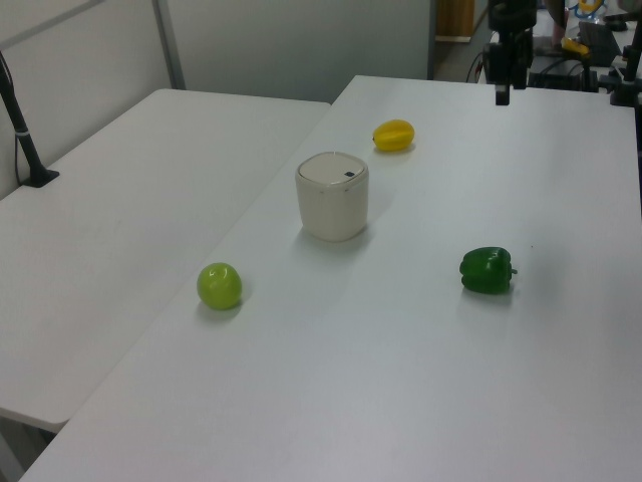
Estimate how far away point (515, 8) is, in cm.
93.9
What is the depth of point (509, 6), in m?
0.94
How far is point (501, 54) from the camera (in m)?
0.95
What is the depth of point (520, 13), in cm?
94.2
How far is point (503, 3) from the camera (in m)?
0.95
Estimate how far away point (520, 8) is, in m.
0.94
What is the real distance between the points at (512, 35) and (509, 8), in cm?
4.3
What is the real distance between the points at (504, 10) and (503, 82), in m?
0.11
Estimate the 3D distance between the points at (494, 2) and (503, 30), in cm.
4.5
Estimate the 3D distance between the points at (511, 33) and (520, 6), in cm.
4.1
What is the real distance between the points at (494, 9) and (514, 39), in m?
0.06
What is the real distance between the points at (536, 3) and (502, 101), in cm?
15.5
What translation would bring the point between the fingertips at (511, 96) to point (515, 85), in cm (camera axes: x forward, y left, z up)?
3.0, -1.6, 2.6
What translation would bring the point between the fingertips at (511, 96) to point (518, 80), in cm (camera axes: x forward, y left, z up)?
2.2, -1.9, 3.3
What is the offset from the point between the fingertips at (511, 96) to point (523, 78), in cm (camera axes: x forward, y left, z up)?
1.6, -2.6, 3.5
